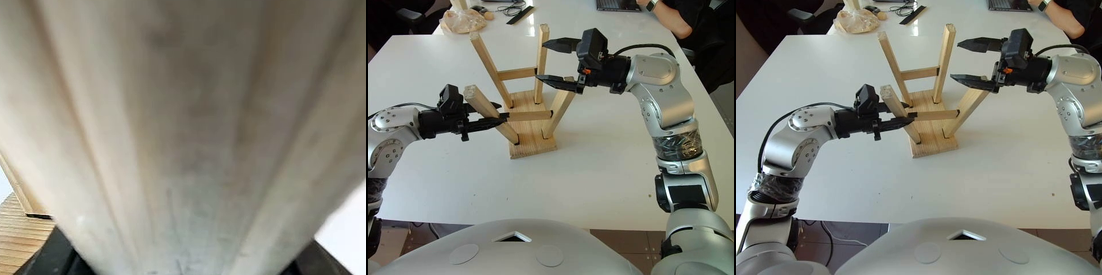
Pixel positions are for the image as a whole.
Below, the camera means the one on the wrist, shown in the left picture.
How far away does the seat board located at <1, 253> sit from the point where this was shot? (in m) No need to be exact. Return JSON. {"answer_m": 0.17}
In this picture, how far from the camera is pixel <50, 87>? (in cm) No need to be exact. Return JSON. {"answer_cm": 4}
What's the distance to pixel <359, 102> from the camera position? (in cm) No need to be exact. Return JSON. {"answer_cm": 4}
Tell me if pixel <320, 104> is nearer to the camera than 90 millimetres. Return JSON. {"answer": true}
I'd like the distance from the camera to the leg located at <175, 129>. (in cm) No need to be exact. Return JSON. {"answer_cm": 4}
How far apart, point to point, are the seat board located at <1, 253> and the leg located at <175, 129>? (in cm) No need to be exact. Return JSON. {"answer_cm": 19}
